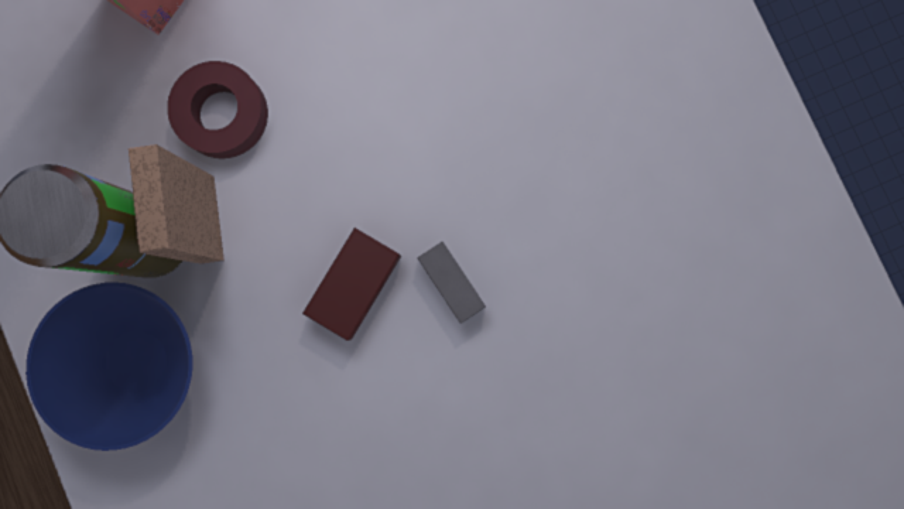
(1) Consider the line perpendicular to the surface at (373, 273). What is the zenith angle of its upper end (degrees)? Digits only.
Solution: 0
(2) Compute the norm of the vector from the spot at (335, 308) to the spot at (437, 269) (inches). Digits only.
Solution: 2.8
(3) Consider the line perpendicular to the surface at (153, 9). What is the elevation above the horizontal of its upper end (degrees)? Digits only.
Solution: 0
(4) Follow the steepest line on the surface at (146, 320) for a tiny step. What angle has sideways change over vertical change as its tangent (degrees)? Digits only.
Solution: 44
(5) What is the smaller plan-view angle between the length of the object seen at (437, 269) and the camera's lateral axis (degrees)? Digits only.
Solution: 57
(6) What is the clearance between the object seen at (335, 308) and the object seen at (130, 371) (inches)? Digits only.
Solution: 2.8
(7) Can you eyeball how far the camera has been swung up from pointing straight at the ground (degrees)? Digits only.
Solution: 4
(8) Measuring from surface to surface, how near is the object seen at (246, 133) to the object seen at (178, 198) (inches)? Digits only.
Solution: 0.5
